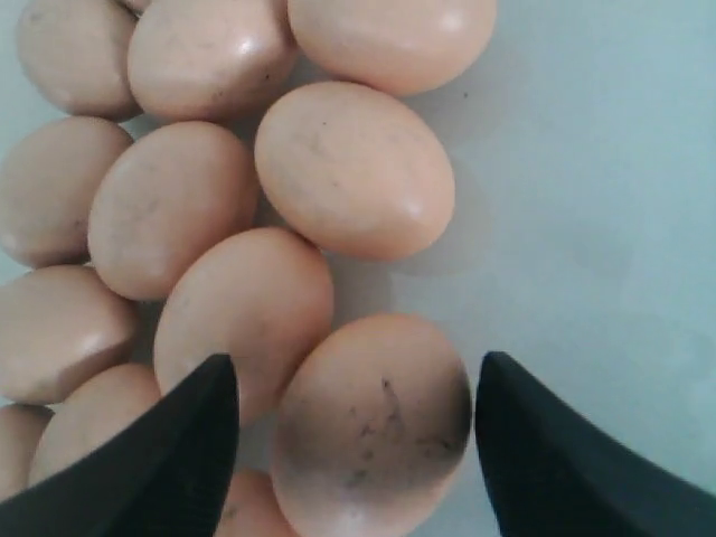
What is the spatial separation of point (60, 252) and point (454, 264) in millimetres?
120

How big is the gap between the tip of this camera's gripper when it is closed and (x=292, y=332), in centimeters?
2.0

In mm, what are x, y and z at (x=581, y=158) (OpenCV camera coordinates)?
(60, -23, 149)

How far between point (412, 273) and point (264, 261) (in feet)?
0.161

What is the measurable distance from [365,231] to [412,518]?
0.200ft

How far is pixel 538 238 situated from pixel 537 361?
1.29 inches

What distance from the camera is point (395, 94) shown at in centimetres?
14.1

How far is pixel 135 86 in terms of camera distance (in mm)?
160

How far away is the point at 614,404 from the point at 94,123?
0.558ft

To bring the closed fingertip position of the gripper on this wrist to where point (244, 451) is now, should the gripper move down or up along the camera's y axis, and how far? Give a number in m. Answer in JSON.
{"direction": "down", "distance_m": 0.031}

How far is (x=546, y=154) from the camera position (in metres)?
0.152

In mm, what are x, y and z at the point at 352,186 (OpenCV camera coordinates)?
(-1, -14, 128)

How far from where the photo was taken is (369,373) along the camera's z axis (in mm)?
110

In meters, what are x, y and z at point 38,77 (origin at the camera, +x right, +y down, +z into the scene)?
(-0.102, -0.054, 0.179)

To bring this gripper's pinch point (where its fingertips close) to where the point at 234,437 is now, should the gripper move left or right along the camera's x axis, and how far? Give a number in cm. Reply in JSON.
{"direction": "left", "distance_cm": 2.5}

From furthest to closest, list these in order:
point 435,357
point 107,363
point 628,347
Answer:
point 107,363 > point 628,347 > point 435,357

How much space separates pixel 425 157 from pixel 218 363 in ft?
0.217

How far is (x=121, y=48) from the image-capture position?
0.569 ft

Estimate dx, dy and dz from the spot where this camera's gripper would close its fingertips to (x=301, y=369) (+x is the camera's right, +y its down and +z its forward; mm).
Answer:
(-11, -5, 1)

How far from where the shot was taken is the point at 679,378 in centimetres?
13.2

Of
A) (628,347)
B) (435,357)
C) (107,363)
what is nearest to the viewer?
(435,357)

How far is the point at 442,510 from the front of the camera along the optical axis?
14.9 cm

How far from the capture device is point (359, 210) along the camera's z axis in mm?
127

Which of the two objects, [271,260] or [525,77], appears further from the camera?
[525,77]

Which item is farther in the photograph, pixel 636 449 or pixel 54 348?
pixel 54 348

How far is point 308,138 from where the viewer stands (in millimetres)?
133
